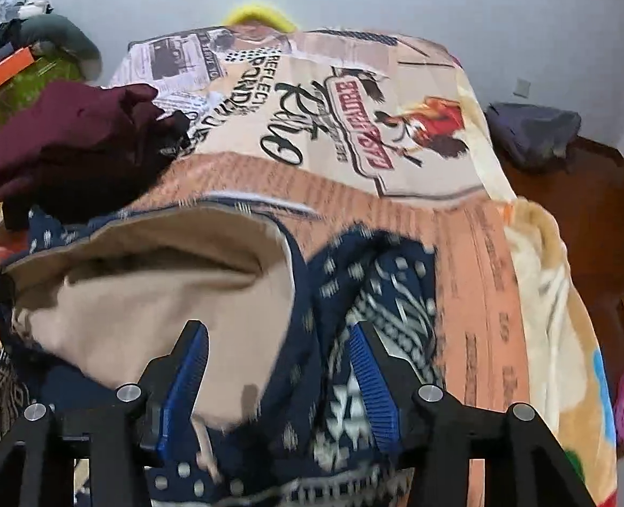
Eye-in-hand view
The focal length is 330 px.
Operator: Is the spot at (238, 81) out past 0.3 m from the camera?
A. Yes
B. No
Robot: A. Yes
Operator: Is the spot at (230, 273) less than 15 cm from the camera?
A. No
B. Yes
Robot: A. No
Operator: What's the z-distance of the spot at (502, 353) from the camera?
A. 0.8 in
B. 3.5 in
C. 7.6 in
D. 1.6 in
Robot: C. 7.6 in
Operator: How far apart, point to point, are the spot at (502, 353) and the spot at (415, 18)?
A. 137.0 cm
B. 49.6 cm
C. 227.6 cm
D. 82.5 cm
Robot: A. 137.0 cm
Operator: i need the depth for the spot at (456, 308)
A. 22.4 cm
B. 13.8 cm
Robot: A. 22.4 cm
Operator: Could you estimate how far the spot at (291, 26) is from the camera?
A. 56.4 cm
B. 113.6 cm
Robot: B. 113.6 cm
